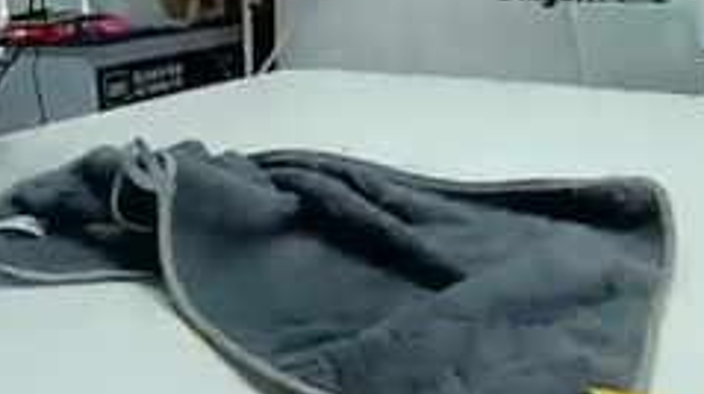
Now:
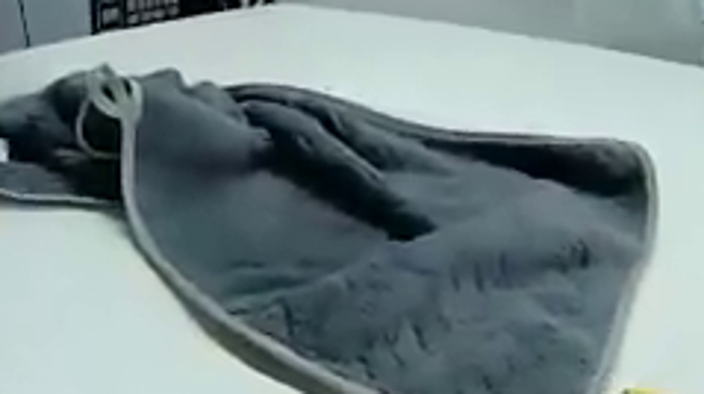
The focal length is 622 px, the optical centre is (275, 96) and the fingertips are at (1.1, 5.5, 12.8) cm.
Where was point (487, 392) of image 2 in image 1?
out of view
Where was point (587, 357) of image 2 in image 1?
[621, 382]
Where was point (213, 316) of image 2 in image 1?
[262, 373]
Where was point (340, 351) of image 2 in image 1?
out of view
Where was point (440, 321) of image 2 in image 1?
[479, 362]
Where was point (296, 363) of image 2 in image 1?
out of view
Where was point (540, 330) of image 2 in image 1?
[574, 362]
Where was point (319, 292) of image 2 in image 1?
[363, 344]
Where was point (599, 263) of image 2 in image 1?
[623, 294]
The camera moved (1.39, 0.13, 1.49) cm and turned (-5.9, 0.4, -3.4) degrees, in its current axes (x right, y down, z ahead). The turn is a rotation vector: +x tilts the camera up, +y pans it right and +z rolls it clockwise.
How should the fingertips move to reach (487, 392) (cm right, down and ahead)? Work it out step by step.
Match in image 1: out of view, so can't triangulate
Estimated depth ≈ 22.9 cm
Right of the camera ≈ 8.9 cm
Down from the camera ≈ 12.4 cm
From the fingertips = (right, down, depth) - fingertips = (8.9, 12.4, 22.9) - (1.1, 5.5, 12.8) = (7.8, 6.9, 10.1) cm
Between the fingers? no
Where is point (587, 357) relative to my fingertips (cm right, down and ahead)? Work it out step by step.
Match in image 1: (621, 382)
Lens distortion: too large to triangulate
Estimated depth ≈ 24.5 cm
Right of the camera ≈ 14.5 cm
Down from the camera ≈ 12.2 cm
From the fingertips = (right, down, depth) - fingertips = (14.5, 12.2, 24.5) - (1.1, 5.5, 12.8) = (13.4, 6.7, 11.7) cm
Between the fingers? no
